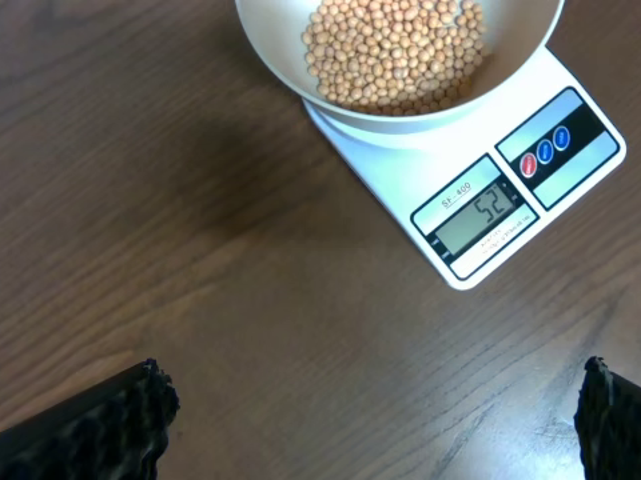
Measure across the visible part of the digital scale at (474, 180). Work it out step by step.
Actual span ≈ 15.4 cm
Opposite edges: (381, 201), (554, 56)
Span in pixels = √((554 − 381)² + (201 − 56)²) = 226 px
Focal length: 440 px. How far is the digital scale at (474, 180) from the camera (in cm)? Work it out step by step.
Distance = focal length × actual span / span in pixels = 440 × 15.4 / 226 = 30.0 cm
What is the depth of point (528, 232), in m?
0.288
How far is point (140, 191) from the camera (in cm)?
31.2
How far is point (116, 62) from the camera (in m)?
0.328
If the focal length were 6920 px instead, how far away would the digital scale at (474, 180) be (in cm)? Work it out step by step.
Distance = focal length × actual span / span in pixels = 6920 × 15.4 / 226 = 471.5 cm
